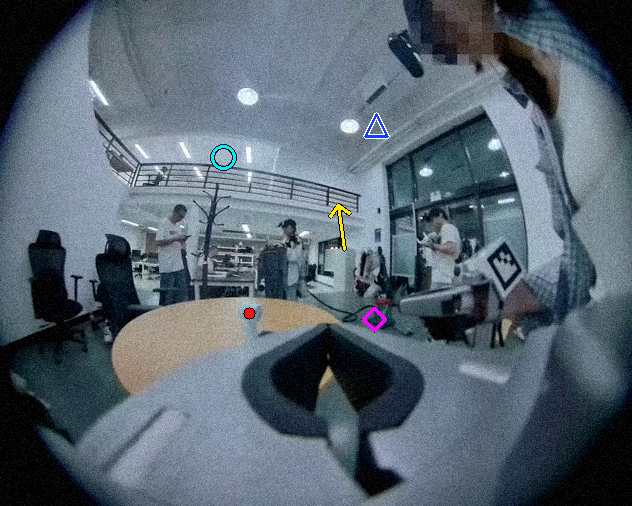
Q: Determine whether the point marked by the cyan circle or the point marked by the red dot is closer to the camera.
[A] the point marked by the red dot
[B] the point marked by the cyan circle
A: [A] the point marked by the red dot
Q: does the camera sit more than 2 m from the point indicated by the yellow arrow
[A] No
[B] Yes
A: [B] Yes
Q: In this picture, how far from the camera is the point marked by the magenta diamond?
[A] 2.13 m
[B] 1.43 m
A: [A] 2.13 m
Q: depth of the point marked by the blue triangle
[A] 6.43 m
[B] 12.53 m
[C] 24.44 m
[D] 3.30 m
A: [D] 3.30 m
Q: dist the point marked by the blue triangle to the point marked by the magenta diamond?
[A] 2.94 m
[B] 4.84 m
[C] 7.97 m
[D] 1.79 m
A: [B] 4.84 m
